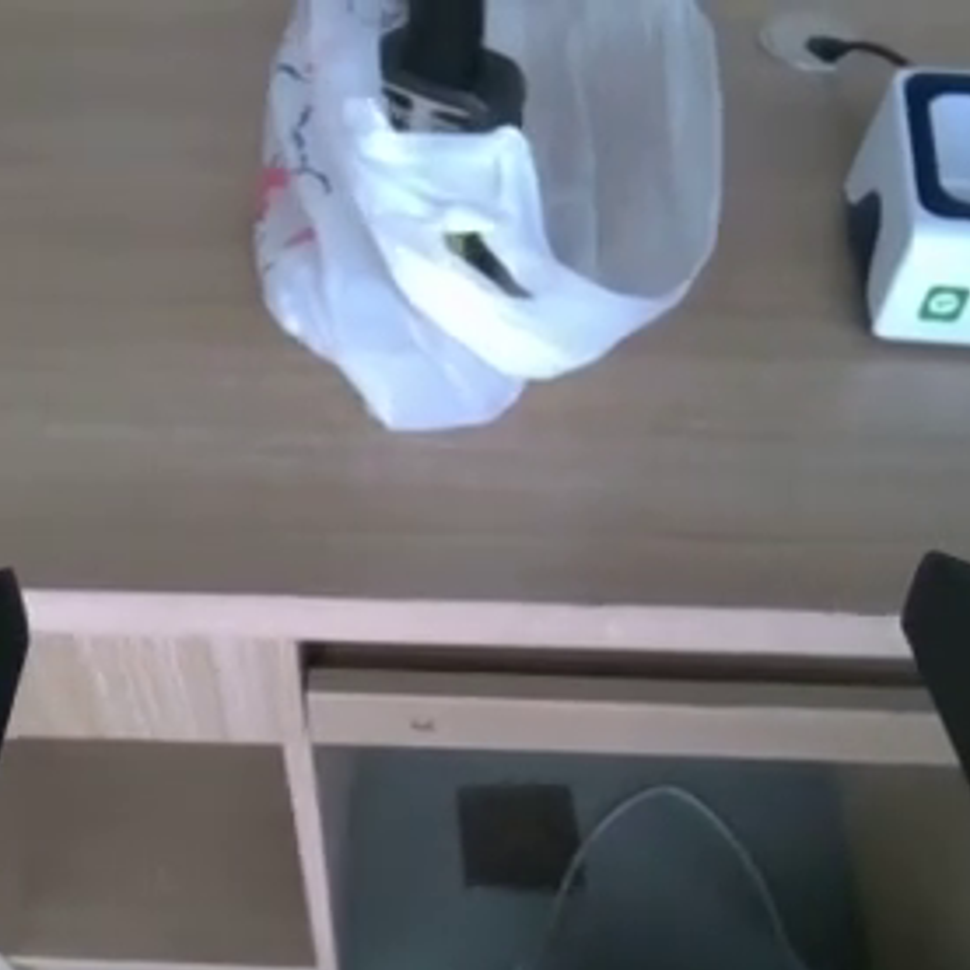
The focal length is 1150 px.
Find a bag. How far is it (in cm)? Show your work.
Location: (583, 190)
Opposite edges: (260, 215), (716, 215)
Span in the image = 716 - 260 = 456 px
True span ≈ 19.7 cm
Distance = focal length · true span / span in the image = 1150 · 19.7 / 456 = 49.7 cm
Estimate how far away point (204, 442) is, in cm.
47.5
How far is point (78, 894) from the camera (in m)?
0.985
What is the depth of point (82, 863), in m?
0.999
